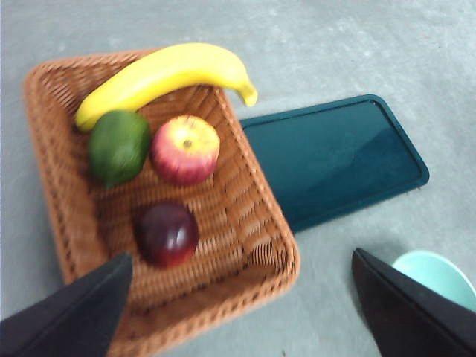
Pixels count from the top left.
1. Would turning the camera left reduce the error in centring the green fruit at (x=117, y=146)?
Yes.
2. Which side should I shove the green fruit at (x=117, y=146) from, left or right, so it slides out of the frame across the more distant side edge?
Left.
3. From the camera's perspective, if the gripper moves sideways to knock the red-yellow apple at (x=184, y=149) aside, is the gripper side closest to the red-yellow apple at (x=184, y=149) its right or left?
Left.
